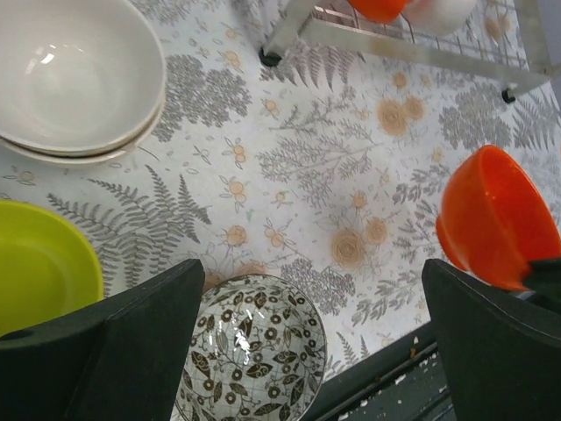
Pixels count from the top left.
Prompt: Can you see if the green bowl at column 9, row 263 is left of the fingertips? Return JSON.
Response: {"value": true}

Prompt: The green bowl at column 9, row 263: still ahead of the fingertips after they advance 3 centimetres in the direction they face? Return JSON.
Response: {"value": true}

